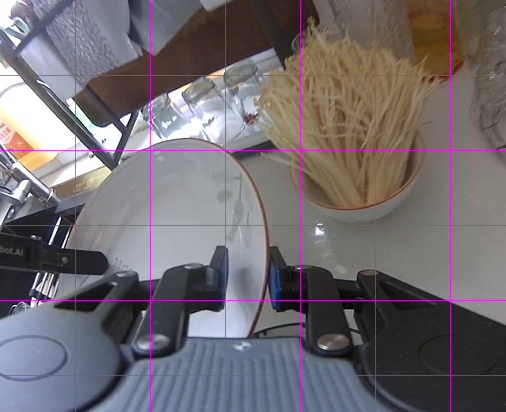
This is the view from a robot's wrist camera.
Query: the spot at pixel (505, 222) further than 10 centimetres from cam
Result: yes
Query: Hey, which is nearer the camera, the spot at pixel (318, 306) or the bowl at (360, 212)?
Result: spot at pixel (318, 306)
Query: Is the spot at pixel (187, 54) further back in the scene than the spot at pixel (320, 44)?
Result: yes
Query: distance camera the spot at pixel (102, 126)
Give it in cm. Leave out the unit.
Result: 46.8
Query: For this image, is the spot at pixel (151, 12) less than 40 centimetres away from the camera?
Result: yes
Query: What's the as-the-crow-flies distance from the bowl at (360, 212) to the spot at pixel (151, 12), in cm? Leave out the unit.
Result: 28.3
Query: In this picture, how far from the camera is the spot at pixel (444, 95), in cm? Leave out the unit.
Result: 31.4
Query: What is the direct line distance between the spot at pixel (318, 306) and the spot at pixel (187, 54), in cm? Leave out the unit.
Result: 39.1
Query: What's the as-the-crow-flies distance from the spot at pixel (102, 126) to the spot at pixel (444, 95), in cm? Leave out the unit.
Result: 52.4
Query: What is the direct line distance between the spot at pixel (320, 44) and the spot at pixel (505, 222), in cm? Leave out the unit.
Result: 24.0
